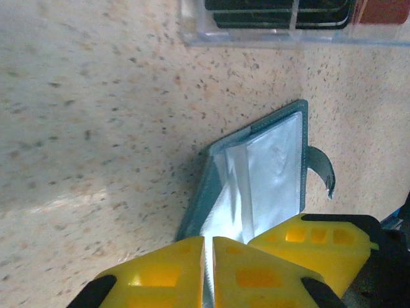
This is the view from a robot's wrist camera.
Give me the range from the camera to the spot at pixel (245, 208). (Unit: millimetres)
181
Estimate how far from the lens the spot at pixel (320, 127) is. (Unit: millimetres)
218
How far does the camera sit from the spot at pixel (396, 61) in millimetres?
279
